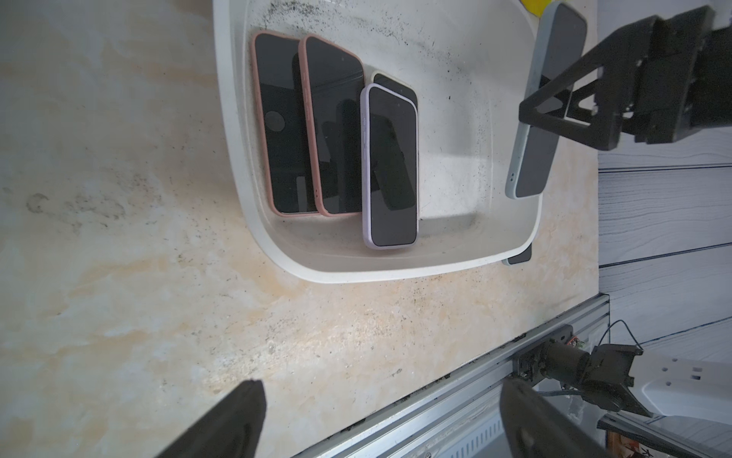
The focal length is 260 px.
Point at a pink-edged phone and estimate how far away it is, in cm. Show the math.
Position in the image: (275, 59)
Opposite edges: (259, 125), (304, 121)
Size in pixels = √((304 − 259)² + (125 − 121)²) = 45 px
True size ≈ 3.8 cm
Depth = focal length × true size / size in pixels = 260 × 3.8 / 45 = 22.0 cm
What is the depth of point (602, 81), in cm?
16.3
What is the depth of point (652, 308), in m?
0.580
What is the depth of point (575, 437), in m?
0.063
